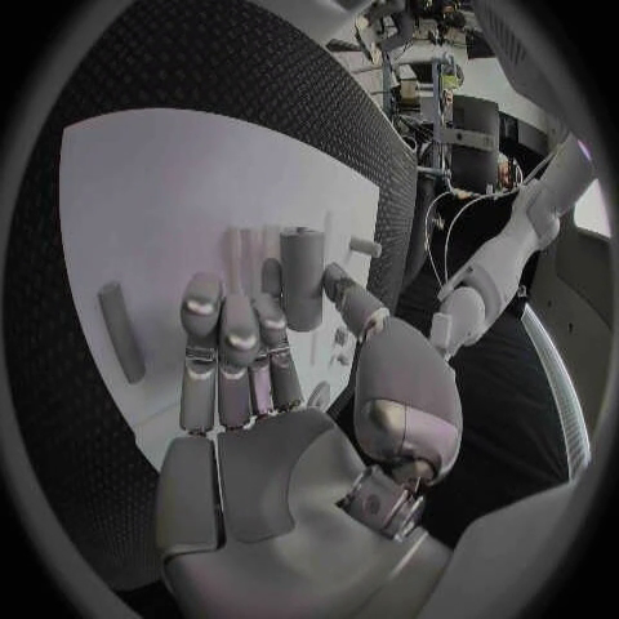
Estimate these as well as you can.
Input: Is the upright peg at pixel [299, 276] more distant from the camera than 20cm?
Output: No.
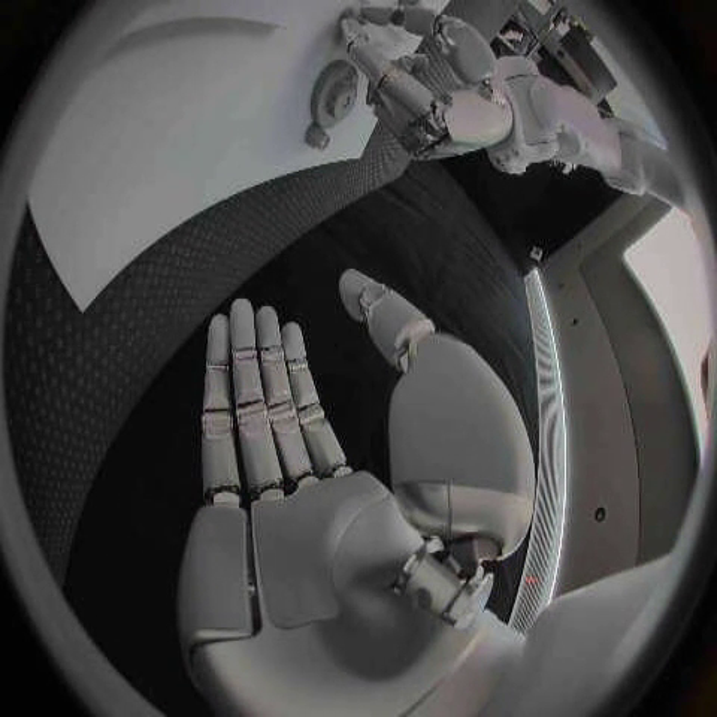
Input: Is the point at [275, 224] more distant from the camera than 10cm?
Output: Yes.
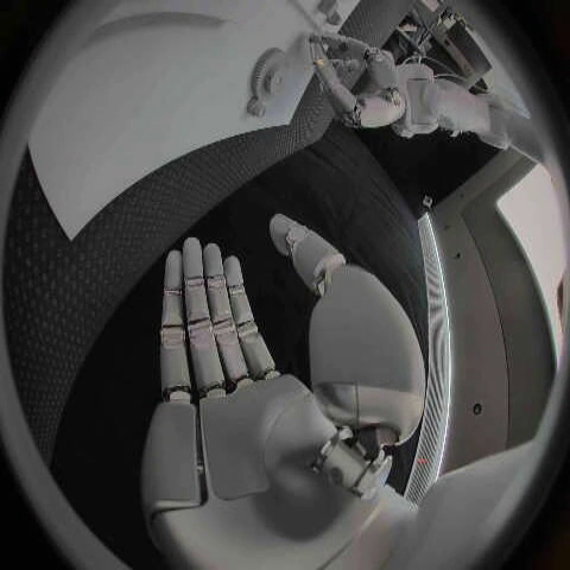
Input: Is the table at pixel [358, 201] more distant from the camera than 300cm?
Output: No.
